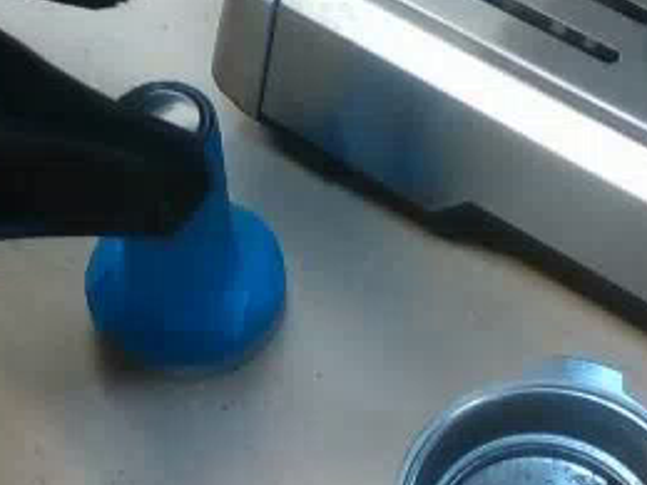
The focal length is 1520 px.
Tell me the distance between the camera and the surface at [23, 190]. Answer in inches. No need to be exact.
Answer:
11 in.
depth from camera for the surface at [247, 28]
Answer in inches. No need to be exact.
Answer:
15 in.
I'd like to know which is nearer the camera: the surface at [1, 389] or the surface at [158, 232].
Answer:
The surface at [158, 232].
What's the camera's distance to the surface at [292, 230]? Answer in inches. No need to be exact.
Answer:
16 in.
